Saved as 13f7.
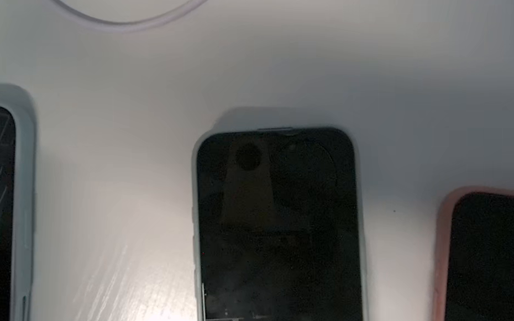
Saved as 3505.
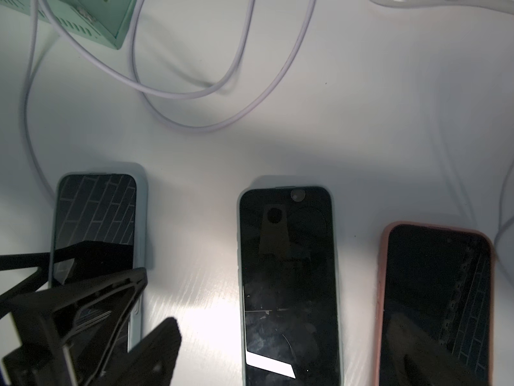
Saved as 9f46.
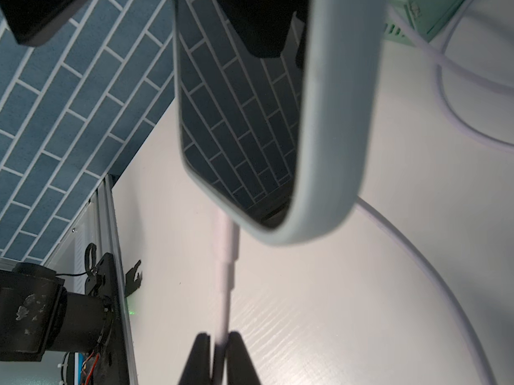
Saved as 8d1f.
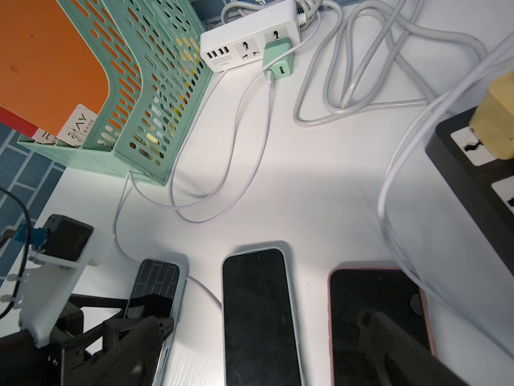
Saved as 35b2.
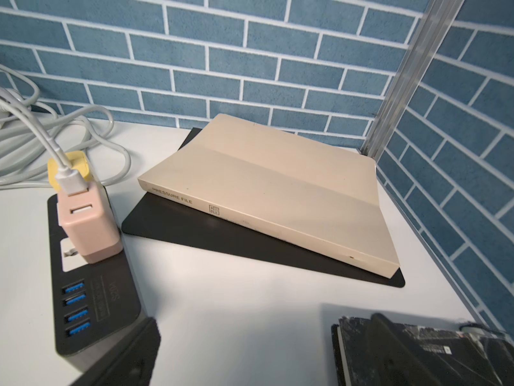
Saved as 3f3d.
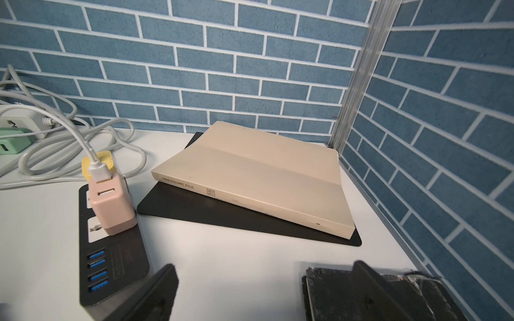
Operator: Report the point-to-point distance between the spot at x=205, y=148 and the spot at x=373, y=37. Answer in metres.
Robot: About 0.422 metres
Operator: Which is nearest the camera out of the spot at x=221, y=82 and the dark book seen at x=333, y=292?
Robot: The dark book seen at x=333, y=292
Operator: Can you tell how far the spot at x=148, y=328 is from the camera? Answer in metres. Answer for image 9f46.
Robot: About 0.300 metres
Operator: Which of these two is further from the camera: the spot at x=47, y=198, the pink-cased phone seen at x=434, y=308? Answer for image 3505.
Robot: The spot at x=47, y=198
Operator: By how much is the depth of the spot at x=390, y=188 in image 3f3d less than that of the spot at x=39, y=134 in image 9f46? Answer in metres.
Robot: 0.069 metres
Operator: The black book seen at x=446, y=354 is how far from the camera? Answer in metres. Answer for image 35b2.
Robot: About 0.160 metres
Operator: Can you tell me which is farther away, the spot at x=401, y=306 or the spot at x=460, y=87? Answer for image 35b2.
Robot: The spot at x=460, y=87
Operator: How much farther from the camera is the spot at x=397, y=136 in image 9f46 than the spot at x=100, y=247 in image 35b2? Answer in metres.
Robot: 0.057 metres
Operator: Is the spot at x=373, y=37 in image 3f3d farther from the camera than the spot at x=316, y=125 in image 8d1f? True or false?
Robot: True
